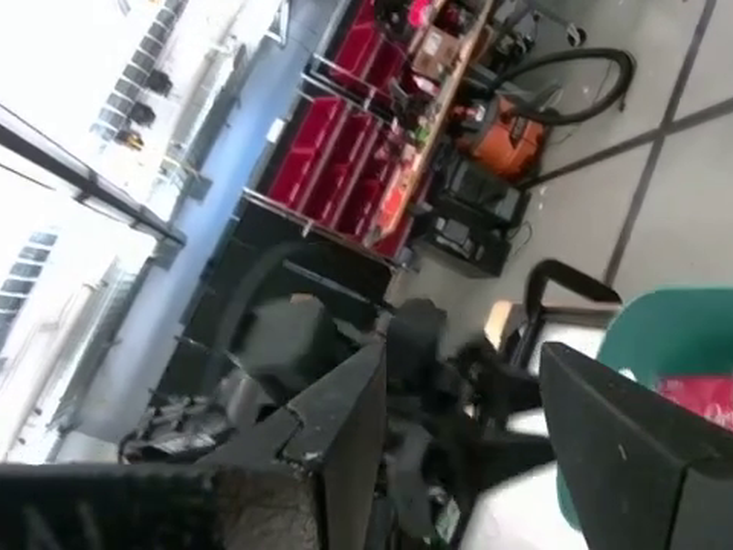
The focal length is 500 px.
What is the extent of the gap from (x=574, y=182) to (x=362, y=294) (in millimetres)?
2455

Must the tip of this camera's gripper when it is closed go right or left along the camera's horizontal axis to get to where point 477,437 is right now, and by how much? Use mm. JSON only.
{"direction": "right", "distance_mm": 47}

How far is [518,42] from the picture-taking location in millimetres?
3555

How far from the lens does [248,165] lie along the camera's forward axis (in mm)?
4593

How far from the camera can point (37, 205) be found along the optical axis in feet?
12.05

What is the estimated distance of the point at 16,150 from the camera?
2110mm

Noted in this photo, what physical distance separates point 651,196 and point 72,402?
469.4 centimetres

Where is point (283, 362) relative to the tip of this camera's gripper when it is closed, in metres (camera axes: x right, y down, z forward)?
(-0.072, 0.036, 0.207)

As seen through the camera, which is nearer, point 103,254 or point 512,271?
point 512,271

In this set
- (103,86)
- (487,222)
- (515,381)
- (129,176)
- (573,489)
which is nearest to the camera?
(573,489)

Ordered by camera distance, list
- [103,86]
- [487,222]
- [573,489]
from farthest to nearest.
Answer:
1. [103,86]
2. [487,222]
3. [573,489]

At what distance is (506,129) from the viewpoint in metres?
2.91

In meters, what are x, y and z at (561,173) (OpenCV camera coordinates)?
(1.070, -0.558, 2.626)

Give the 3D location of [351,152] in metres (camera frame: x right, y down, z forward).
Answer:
(-0.117, -1.078, 4.380)

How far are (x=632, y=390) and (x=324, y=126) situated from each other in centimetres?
449.7

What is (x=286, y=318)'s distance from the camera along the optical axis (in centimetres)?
33.7

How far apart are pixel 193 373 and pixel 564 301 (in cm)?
423.9

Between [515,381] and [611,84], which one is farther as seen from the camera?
[611,84]

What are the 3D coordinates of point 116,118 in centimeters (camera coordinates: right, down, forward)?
(-192.8, -121.6, 401.8)

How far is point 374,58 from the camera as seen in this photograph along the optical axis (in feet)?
14.61

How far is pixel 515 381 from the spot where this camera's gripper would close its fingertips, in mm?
280

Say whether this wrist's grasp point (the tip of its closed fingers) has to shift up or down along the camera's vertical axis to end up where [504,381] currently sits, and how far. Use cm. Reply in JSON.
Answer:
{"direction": "down", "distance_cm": 6.2}

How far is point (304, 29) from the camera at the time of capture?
471.2 centimetres

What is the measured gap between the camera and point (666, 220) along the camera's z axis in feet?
5.51

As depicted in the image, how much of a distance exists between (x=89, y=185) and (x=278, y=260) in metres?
1.84

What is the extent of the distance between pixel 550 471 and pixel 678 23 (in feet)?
8.07

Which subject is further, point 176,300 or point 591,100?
point 176,300
